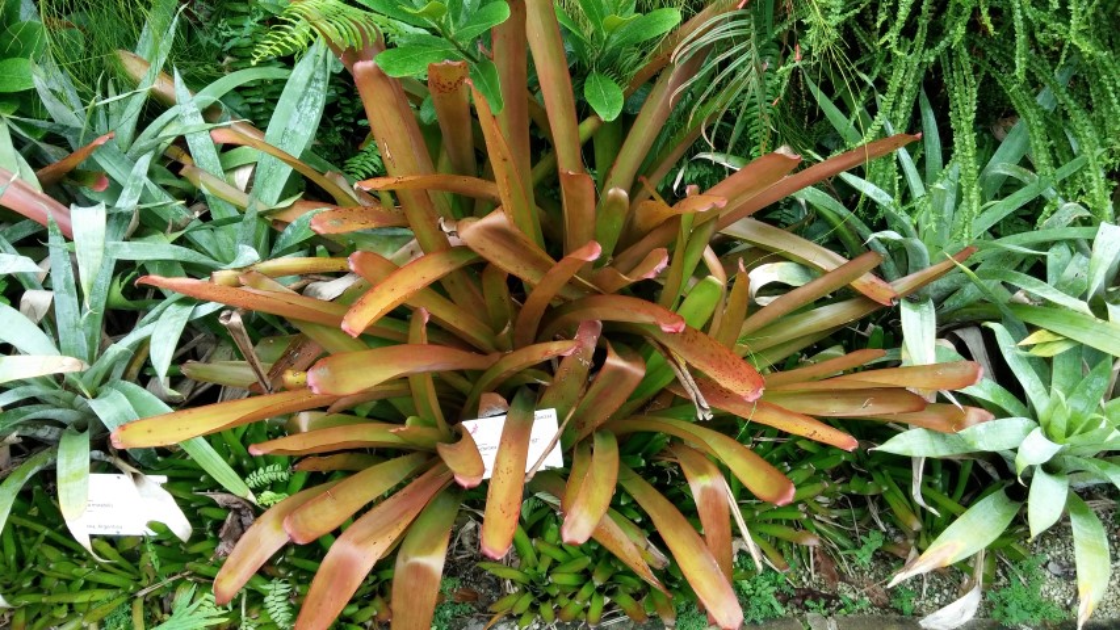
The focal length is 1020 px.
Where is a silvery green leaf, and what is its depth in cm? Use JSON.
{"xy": [1045, 500], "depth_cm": 104.6}
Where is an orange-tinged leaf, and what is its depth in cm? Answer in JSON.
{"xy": [410, 163], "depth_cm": 102.4}
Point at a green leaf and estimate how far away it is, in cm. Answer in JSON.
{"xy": [293, 122], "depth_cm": 117.3}
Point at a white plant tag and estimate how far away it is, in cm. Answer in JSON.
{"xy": [129, 507], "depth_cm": 105.2}
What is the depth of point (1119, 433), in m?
1.043
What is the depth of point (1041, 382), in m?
1.129
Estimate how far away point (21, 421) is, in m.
1.058
